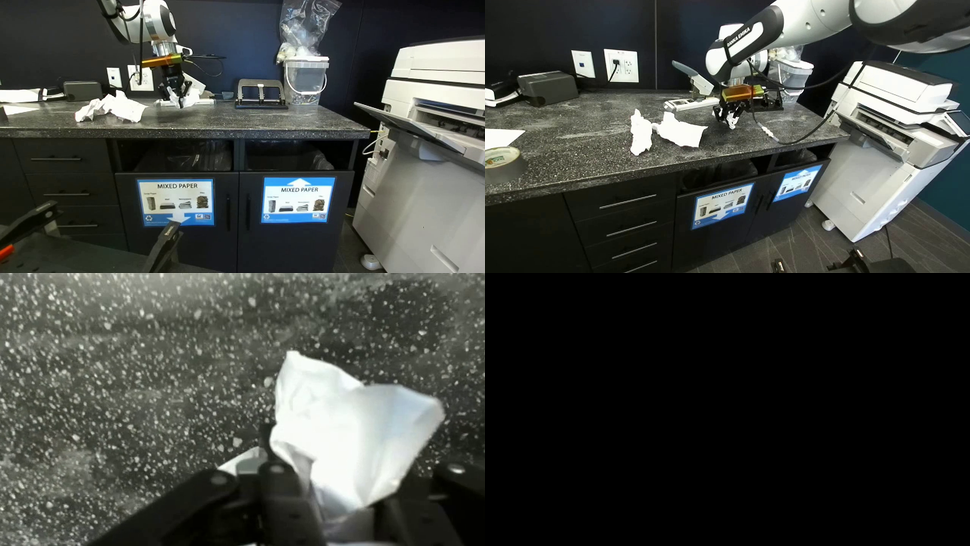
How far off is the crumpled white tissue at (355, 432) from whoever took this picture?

Roughly 12.8 cm from the viewpoint.

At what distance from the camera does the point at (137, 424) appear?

Looks like 22.6 cm.

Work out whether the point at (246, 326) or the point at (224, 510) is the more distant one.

Farther: the point at (246, 326)

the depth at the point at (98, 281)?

20.0 cm from the camera.

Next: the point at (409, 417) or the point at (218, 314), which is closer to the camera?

Going with the point at (409, 417).

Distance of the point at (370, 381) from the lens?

Looks like 20.5 cm.

